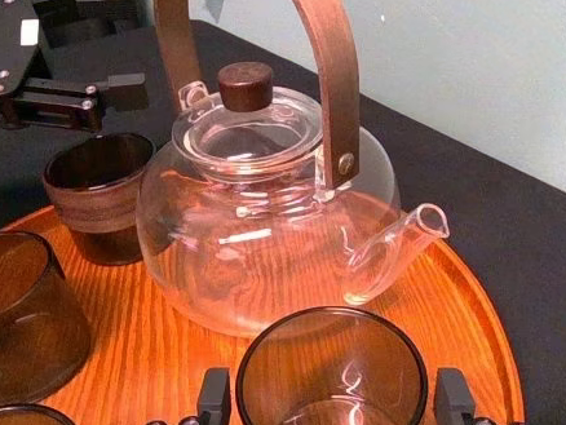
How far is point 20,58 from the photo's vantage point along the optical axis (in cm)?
27.8

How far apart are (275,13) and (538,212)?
413mm

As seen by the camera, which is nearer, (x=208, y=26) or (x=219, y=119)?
(x=219, y=119)

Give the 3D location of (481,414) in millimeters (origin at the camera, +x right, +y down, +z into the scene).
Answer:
(89, 90, 219)

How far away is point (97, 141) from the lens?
13.65 inches

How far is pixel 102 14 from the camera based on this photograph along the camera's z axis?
0.331 metres

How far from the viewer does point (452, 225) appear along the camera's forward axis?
0.337 metres

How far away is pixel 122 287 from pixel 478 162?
27.9cm

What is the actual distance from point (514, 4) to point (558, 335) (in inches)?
8.92

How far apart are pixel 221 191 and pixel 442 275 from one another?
140mm

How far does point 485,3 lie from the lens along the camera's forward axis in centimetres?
36.4

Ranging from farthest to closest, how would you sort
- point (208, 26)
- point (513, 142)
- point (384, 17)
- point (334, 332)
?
point (208, 26) → point (384, 17) → point (513, 142) → point (334, 332)

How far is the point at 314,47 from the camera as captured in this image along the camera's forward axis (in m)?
0.193

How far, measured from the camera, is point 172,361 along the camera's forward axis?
0.266 m

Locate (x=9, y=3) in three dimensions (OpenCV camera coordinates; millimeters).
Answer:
(-156, -120, 305)

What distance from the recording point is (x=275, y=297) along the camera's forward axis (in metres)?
0.246

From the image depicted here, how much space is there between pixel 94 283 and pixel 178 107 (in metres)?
0.122

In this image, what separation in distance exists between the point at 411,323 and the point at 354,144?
0.107 m

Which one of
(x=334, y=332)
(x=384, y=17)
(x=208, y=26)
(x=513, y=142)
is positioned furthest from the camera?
(x=208, y=26)

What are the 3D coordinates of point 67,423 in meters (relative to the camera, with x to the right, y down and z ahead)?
(-0.072, 0.071, 0.173)

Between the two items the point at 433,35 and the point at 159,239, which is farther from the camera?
the point at 433,35

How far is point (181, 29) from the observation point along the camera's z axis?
282 mm

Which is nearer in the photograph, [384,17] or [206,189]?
[206,189]
